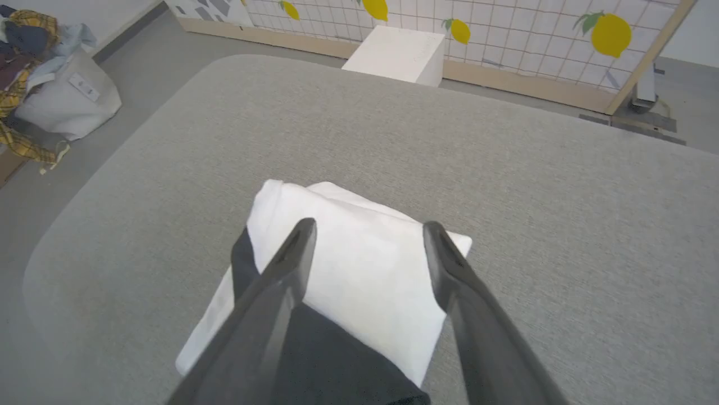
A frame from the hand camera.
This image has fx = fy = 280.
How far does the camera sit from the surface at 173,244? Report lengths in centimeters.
29.5 cm

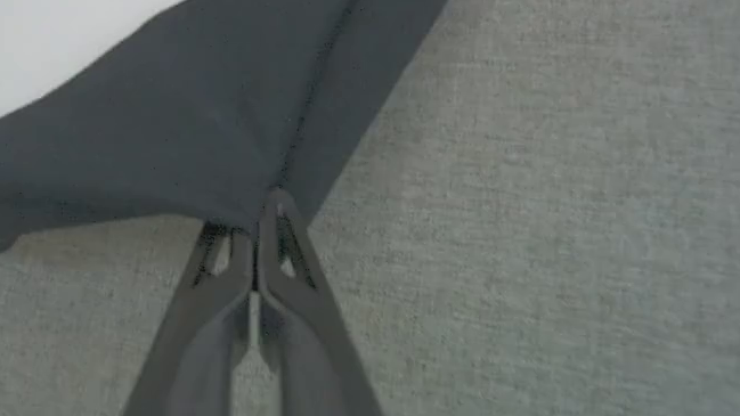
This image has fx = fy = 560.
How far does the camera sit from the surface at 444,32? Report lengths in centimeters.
16.6 cm

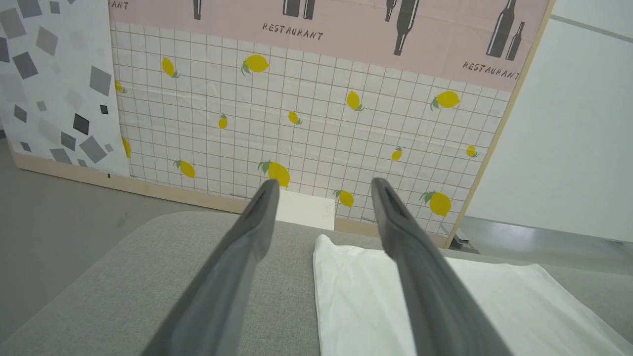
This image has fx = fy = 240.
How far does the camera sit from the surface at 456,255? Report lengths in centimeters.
38.1 cm

